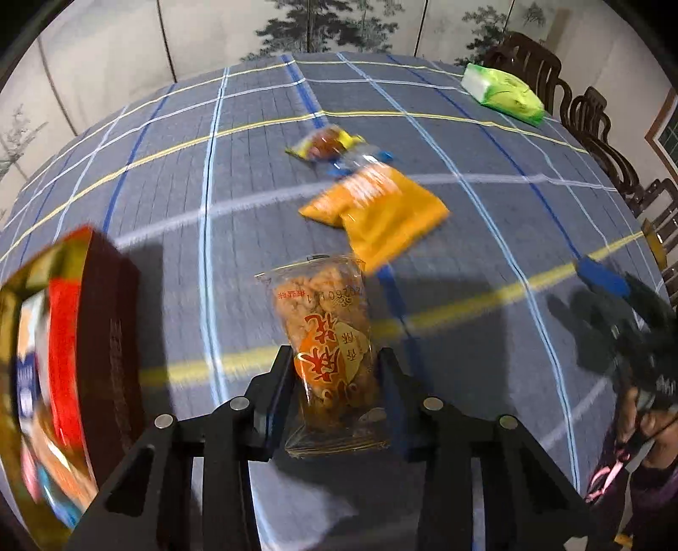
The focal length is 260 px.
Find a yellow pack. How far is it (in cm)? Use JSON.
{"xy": [382, 209], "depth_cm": 14.0}
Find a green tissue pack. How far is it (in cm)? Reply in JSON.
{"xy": [500, 90], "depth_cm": 25.2}
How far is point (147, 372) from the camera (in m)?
0.116
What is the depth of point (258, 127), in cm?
21.0
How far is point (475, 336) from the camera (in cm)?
13.7
